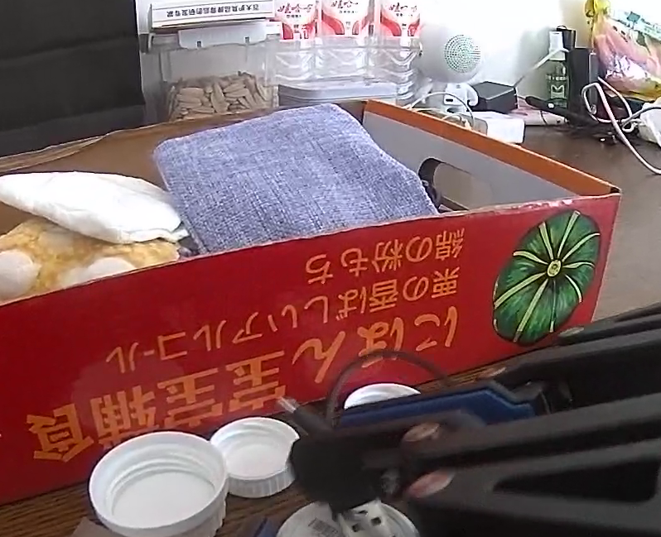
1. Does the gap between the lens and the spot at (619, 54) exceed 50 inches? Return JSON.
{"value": false}
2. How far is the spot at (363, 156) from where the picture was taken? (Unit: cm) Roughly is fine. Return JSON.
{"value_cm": 27}
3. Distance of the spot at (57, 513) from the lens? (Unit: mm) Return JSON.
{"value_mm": 169}
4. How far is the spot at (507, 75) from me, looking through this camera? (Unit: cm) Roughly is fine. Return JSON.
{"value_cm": 79}
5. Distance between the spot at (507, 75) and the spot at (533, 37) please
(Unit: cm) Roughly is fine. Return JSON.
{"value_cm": 7}
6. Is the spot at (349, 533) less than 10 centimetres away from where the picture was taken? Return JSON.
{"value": false}
